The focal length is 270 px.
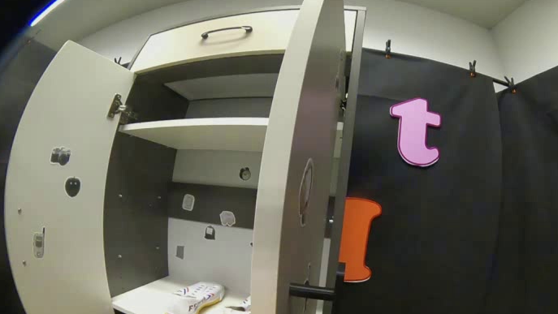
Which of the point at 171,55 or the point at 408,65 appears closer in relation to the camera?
the point at 171,55

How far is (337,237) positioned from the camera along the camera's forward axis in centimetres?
35.0

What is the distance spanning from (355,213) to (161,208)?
624 millimetres

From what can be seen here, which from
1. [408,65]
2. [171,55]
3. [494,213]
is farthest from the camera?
[408,65]

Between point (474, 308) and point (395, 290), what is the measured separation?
34.7 cm

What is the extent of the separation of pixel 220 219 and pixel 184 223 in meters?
0.134

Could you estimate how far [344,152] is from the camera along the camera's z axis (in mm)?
377

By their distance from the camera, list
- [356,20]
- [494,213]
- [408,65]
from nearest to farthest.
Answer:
[356,20] < [494,213] < [408,65]

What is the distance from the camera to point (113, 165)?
1.778ft

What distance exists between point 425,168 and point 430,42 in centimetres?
126.5

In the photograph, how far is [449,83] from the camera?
83.6 cm

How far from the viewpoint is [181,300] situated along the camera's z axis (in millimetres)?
462

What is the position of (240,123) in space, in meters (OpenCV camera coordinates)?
(-0.071, -0.071, 0.474)

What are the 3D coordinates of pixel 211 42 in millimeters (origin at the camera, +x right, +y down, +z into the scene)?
(-160, -296, 514)

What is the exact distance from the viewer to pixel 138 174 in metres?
0.646

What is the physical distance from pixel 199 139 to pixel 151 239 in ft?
1.259

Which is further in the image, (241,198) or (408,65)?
(408,65)

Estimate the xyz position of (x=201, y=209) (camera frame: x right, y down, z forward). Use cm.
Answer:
(-24.6, 17.4, 77.2)

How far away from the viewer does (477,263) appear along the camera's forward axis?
622 millimetres

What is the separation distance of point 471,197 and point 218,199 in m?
0.840

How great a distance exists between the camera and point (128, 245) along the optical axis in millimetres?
589

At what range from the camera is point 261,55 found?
0.500 meters

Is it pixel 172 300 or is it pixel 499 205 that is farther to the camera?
pixel 499 205
